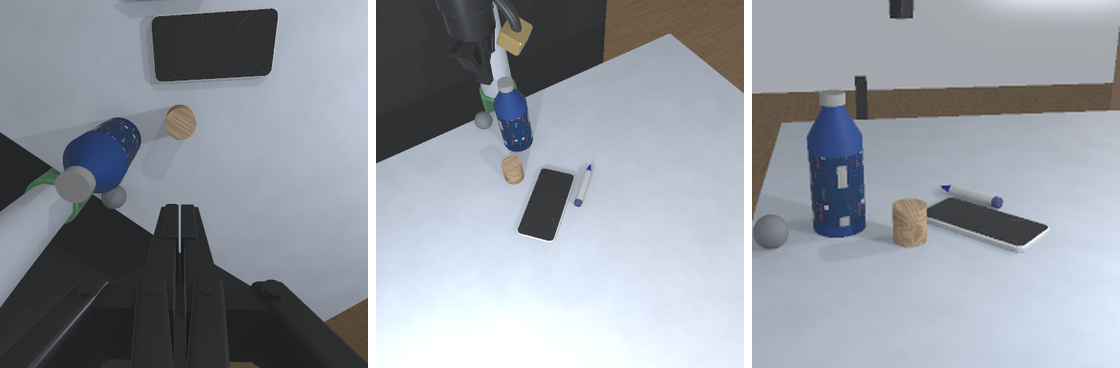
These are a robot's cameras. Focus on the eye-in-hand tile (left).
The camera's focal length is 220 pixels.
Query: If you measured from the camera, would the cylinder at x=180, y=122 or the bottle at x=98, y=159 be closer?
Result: The bottle.
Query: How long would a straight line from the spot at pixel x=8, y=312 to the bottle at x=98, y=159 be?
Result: About 18.0 inches.
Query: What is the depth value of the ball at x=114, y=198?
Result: About 13.3 inches.
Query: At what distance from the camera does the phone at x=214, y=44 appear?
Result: About 11.1 inches.
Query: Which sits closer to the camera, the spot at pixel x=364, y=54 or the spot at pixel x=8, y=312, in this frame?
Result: The spot at pixel x=364, y=54.
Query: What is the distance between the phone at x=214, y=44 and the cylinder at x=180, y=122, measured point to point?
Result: About 4.2 inches.
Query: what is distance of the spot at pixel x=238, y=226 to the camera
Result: About 16.3 inches.
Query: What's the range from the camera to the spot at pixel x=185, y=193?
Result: About 15.0 inches.
